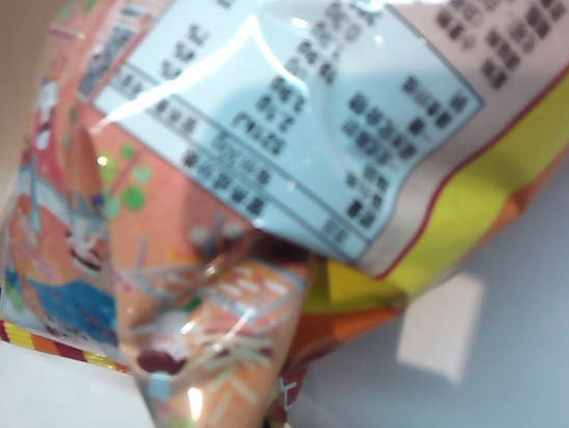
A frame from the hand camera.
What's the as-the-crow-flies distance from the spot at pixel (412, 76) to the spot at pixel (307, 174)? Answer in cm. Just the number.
2
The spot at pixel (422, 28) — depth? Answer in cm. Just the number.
7
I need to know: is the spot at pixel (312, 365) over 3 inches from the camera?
yes
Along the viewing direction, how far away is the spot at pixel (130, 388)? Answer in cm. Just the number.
20
